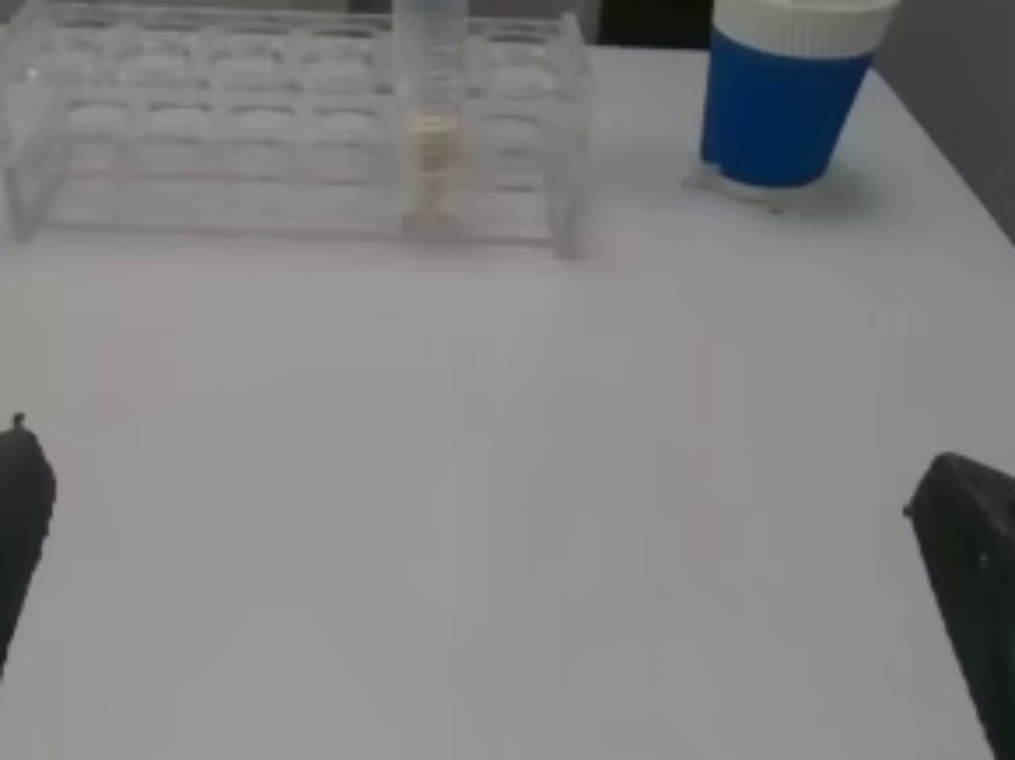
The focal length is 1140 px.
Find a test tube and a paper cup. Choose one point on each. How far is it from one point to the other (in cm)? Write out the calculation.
Test tube: at (439, 75), depth ≈ 44.9 cm
Paper cup: at (796, 47), depth ≈ 47.0 cm
Offset in the image plane ≈ 15.1 cm
Depth offset = 47.0 − 44.9 = 2.1 cm
Total distance = √(offset in the image plane² + depth offset²) = √(15.1² + 2.1²) = 15.2 cm
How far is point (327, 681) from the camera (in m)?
0.307
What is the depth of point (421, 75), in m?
0.449
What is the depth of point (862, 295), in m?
0.458
